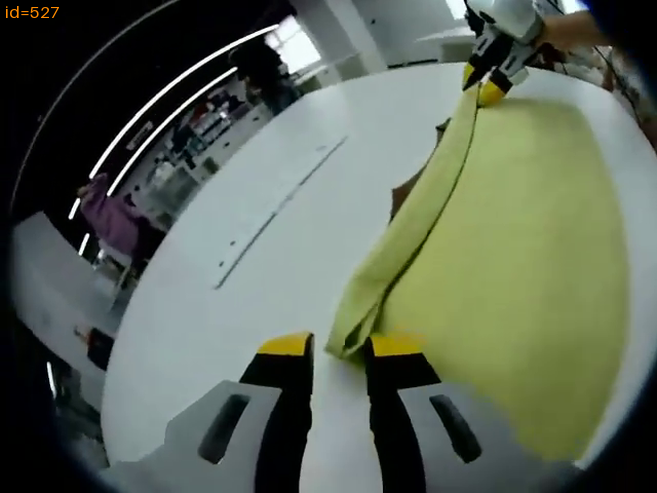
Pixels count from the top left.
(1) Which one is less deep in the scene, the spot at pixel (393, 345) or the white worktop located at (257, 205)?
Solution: The spot at pixel (393, 345).
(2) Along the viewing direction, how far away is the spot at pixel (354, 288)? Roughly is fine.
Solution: 0.14m.
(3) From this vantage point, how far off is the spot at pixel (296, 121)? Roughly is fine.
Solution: 0.55m.
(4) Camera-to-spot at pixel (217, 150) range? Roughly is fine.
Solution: 1.75m.
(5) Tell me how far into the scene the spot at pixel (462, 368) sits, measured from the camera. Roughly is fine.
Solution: 0.09m.
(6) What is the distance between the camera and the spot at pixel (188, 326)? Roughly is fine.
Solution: 0.23m.
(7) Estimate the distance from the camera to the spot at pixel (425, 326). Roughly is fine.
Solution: 0.11m.
